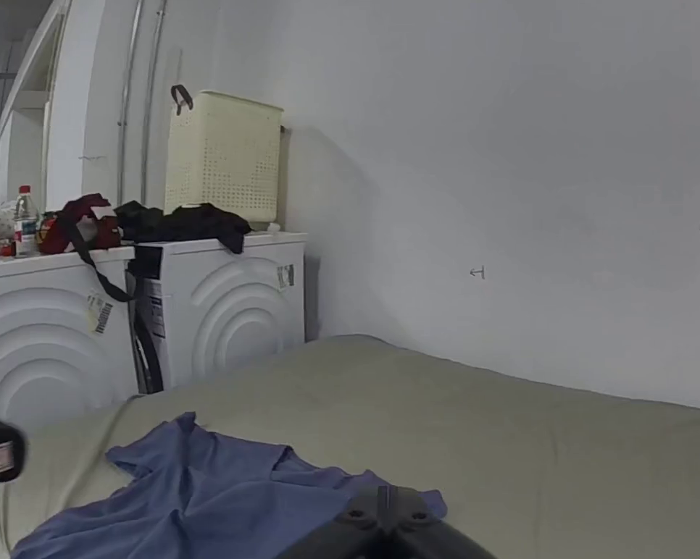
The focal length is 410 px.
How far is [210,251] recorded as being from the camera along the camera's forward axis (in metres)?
1.121

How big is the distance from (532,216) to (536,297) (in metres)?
0.233

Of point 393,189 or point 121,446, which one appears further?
point 393,189

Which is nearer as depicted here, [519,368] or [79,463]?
[79,463]

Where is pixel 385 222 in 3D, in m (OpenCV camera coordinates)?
(0.119, -0.193, 1.383)

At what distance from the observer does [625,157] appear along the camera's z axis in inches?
35.37

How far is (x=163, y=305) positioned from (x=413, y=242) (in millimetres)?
783

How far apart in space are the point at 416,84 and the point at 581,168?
1.977 ft

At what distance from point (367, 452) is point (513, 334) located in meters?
0.662

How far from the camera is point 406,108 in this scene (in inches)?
50.83

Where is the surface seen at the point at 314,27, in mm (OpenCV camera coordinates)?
(-165, -1037, 1501)

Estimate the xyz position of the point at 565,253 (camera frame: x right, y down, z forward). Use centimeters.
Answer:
(58.8, -8.1, 102.7)

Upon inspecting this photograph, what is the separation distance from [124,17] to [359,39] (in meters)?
1.151

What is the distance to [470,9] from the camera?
1.113 meters

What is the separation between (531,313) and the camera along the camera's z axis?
1100 millimetres

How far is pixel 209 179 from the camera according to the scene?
132.5 cm

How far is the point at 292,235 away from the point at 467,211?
1.908 feet

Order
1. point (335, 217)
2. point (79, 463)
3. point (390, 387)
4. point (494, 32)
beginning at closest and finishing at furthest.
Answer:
point (79, 463), point (390, 387), point (494, 32), point (335, 217)

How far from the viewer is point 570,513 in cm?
47.4

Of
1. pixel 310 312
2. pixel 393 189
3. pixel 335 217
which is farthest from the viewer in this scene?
pixel 310 312

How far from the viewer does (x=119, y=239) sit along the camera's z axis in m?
0.954

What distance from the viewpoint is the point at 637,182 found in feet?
2.909
